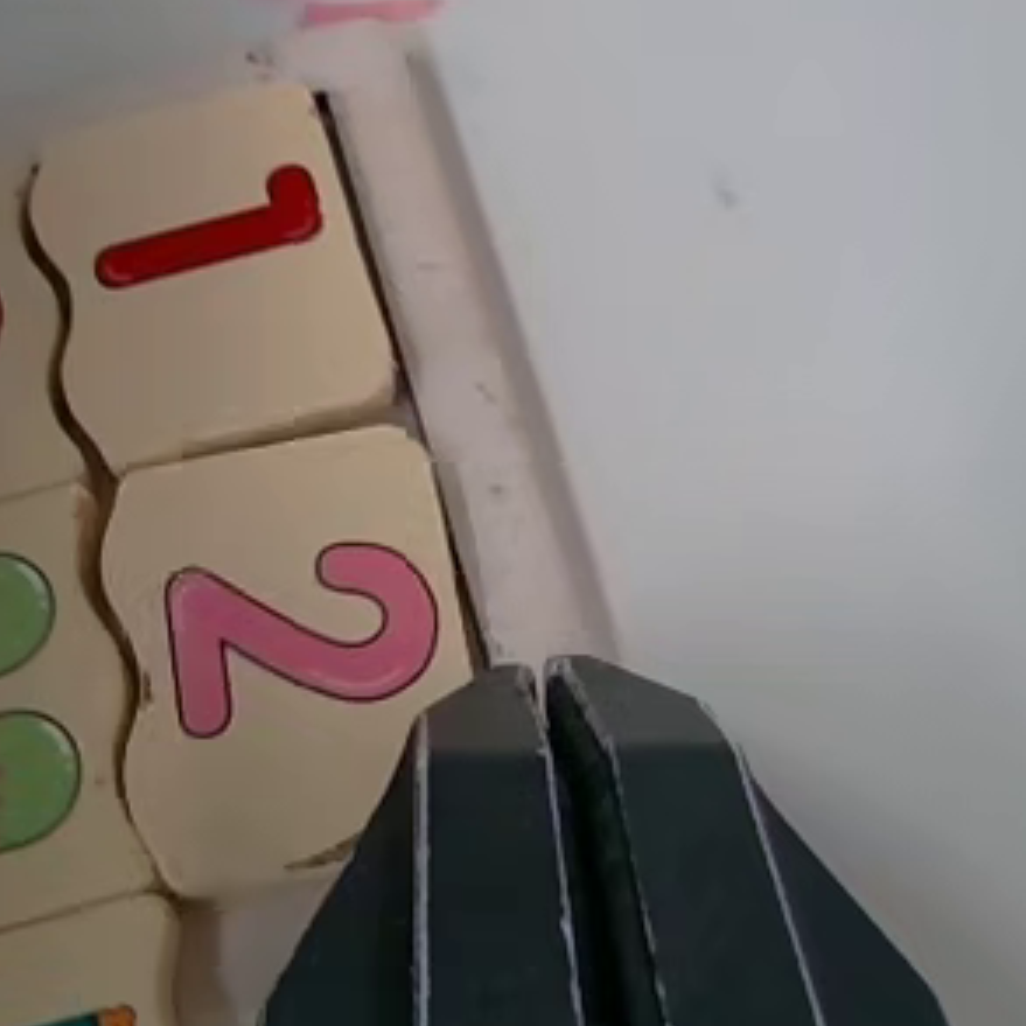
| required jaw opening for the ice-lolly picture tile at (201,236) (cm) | 2.6 |
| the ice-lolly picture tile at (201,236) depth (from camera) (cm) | 12.3 |
